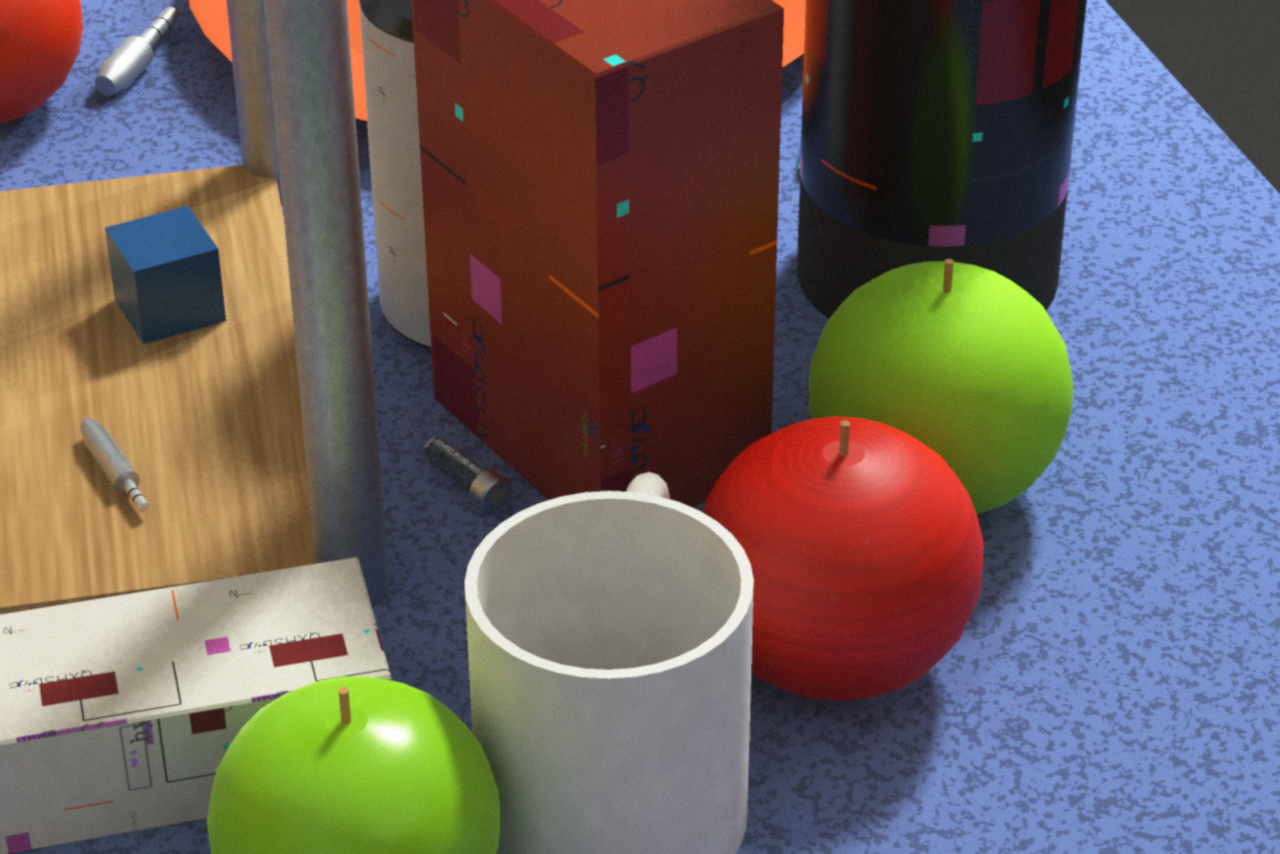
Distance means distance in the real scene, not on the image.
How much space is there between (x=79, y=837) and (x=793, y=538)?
205 millimetres

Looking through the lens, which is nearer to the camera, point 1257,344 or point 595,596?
point 595,596

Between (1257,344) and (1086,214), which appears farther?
(1086,214)

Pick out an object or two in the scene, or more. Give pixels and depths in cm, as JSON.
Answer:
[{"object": "plug", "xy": [112, 461], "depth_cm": 88.5}, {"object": "box", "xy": [602, 232], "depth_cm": 81.2}]

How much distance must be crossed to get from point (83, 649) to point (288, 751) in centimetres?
9.4

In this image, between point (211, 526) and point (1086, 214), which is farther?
point (1086, 214)

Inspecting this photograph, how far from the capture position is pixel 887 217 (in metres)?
0.935

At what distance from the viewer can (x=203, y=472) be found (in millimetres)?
893

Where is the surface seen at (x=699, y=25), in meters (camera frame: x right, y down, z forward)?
(0.016, -0.109, 0.802)

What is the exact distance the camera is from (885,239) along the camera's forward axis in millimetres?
940

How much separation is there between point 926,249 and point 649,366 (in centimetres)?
13.0

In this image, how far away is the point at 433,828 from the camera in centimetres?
71.4

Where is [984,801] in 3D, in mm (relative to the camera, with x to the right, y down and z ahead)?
(93, 101, 795)

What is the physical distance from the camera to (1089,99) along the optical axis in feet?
3.560

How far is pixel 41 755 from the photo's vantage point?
2.502ft

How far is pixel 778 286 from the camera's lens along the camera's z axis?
3.247 feet

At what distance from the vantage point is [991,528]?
0.887 metres

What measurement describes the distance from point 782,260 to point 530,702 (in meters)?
0.311
